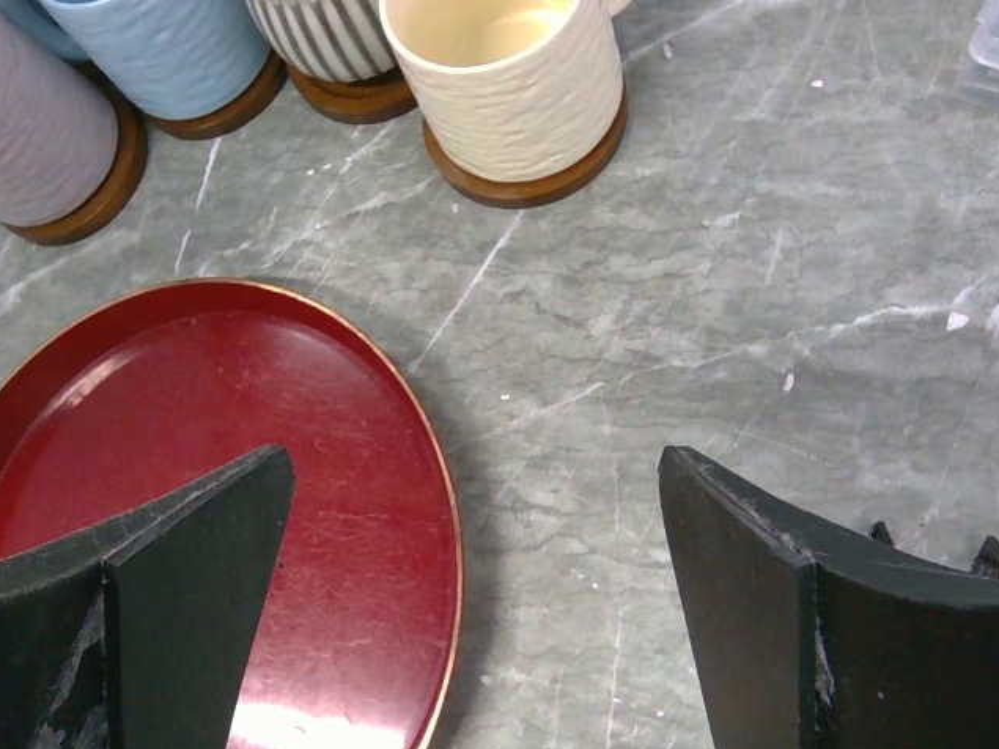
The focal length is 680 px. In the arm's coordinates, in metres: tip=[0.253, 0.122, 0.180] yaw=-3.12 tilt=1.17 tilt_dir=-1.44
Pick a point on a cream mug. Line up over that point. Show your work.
Cream mug: at (508, 62)
Spot straight below the gripper: (581, 521)
Gap right in the image ≈ -0.010 m
Gap up in the image ≈ 0.169 m
Image right, in the arm's axes = (cos(yaw), sin(yaw)) = (cos(-3.12), sin(-3.12)) = (-1.000, -0.022)
Image up, in the arm's axes = (-sin(yaw), cos(yaw)) = (0.022, -1.000)
Move = gap right × image right + gap up × image up = -0.010 × (-1.000, -0.022) + 0.169 × (0.022, -1.000) = (0.014, -0.169) m
New position = tip + move = (0.253, 0.122) + (0.014, -0.169) = (0.267, -0.047) m
Distance to move = √(0.014² + (-0.169)²) = 0.170 m
Lined up already (within 0.02 m)? 0.170 ≥ 0.02, so no
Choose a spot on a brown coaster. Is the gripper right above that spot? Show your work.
Brown coaster: at (504, 195)
Spot straight below the gripper: (581, 521)
Gap right in the image ≈ -0.033 m
Gap up in the image ≈ 0.161 m
Image right, in the arm's axes = (cos(yaw), sin(yaw)) = (cos(-3.12), sin(-3.12)) = (-1.000, -0.022)
Image up, in the arm's axes = (-sin(yaw), cos(yaw)) = (0.022, -1.000)
Move = gap right × image right + gap up × image up = -0.033 × (-1.000, -0.022) + 0.161 × (0.022, -1.000) = (0.037, -0.160) m
New position = tip + move = (0.253, 0.122) + (0.037, -0.160) = (0.290, -0.038) m
Distance to move = √(0.037² + (-0.160)²) = 0.164 m
Lined up (within 0.02 m)? 0.164 ≥ 0.02, so no
